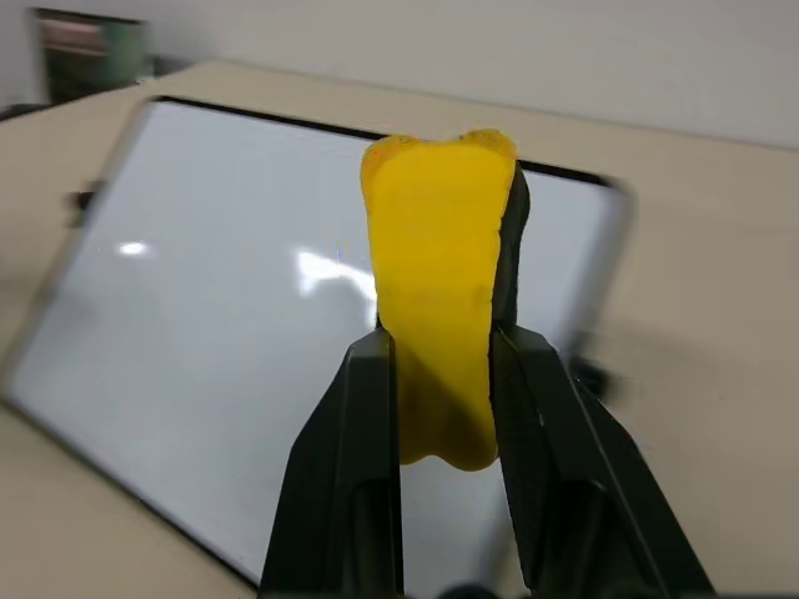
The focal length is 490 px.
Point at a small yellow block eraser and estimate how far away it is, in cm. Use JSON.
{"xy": [440, 287], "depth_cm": 9.0}
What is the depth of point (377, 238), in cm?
9.2
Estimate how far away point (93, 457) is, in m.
0.242
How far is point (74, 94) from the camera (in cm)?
84.4
